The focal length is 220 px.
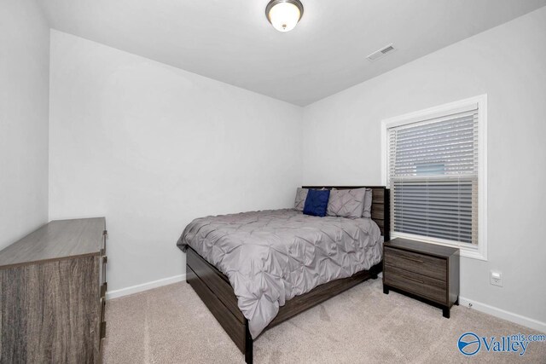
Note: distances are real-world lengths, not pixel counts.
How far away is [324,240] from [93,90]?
110 inches

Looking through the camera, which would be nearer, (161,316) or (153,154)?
(161,316)

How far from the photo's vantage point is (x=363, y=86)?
10.2 ft

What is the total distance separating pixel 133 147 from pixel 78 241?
1404 mm

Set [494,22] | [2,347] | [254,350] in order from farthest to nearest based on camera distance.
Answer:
[494,22] > [254,350] > [2,347]

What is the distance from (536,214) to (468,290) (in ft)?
2.99

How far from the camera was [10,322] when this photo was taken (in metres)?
0.96

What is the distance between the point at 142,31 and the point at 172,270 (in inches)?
104

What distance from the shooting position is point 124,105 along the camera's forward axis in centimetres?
239

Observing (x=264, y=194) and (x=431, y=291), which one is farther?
(x=264, y=194)

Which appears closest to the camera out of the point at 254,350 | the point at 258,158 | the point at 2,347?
the point at 2,347

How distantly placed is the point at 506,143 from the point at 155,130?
11.8ft

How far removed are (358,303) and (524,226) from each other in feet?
5.25

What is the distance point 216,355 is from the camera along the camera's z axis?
4.99 feet

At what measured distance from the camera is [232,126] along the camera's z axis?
3.23m

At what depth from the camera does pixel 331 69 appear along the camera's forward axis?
2773mm

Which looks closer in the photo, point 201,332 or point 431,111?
point 201,332

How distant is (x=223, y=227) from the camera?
2184 millimetres

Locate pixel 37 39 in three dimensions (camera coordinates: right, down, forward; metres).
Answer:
(-1.90, -1.15, 1.73)

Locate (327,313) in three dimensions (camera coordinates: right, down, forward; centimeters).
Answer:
(51, 123, 202)

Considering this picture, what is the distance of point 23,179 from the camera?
1.50 metres

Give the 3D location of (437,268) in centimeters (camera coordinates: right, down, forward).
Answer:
(153, 81, 201)

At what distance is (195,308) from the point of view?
2.11 m
